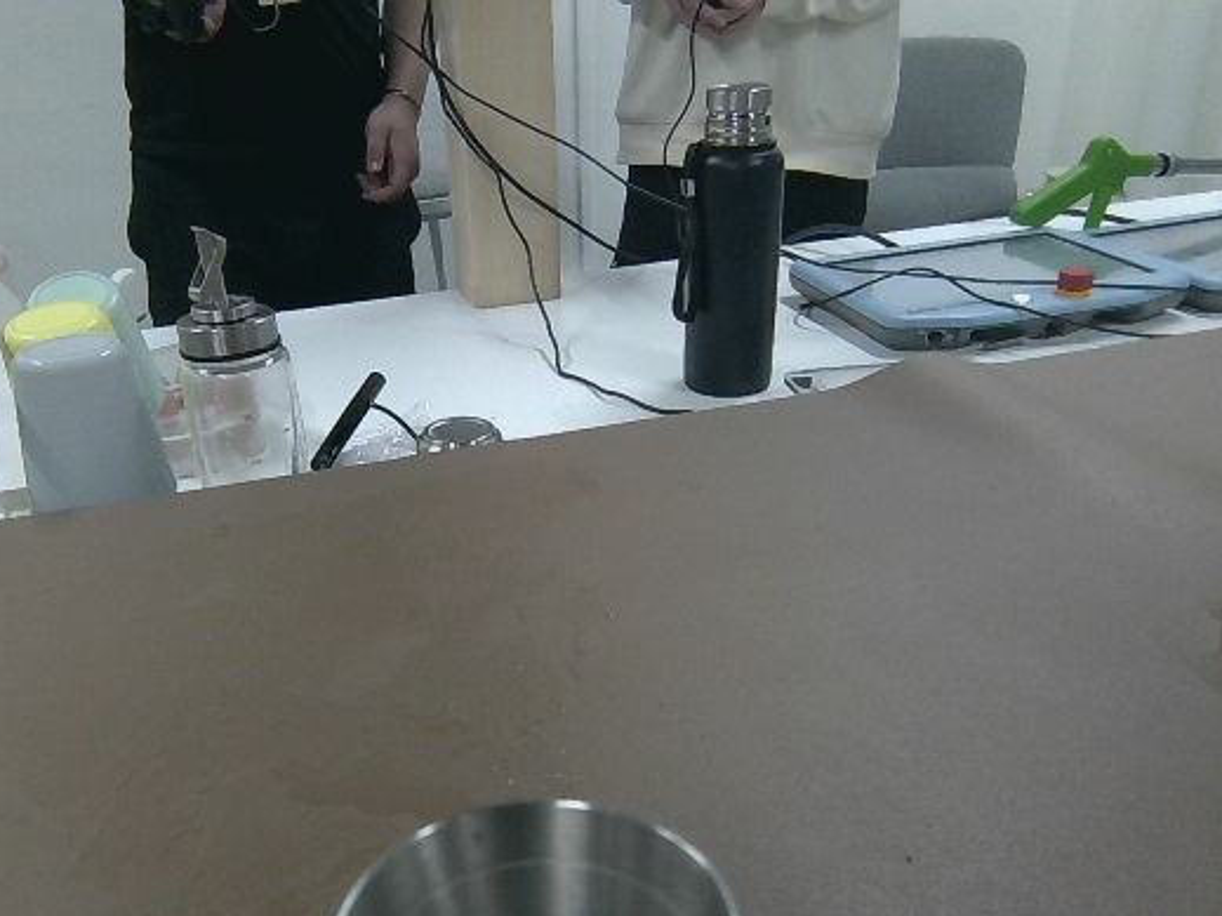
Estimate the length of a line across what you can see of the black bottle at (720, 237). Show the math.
Real size: about 7.0 cm
Edge pixels: (683, 235), (777, 242)
Apparent size = sqrt((777 - 683)^2 + (242 - 235)^2) = 94 px
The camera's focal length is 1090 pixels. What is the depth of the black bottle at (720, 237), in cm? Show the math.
Depth = focal length * real size / apparent size = 1090 * 7.0 / 94 = 81.2 cm
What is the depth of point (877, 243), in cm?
119.1
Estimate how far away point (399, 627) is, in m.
0.408
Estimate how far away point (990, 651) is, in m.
0.371
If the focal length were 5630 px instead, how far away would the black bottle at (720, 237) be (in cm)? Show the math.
Depth = focal length * real size / apparent size = 5630 * 7.0 / 94 = 419.3 cm
